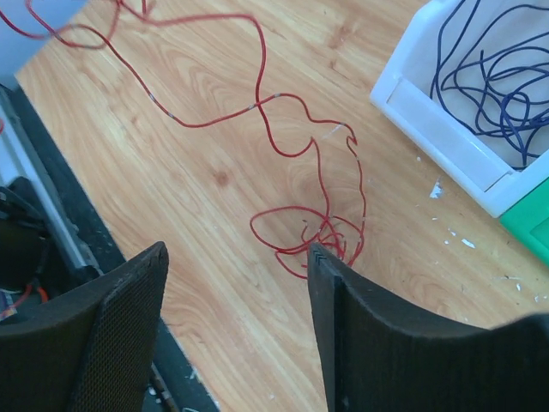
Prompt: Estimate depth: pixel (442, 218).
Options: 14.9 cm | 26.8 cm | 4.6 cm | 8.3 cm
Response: 26.8 cm

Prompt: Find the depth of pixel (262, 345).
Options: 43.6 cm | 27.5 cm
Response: 27.5 cm

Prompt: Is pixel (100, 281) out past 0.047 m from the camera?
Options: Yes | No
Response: Yes

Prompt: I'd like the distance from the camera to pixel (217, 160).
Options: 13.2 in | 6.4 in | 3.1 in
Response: 13.2 in

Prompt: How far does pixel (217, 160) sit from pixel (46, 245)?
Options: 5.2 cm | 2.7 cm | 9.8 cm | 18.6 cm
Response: 18.6 cm

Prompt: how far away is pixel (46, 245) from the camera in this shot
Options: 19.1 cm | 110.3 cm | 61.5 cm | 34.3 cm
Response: 34.3 cm

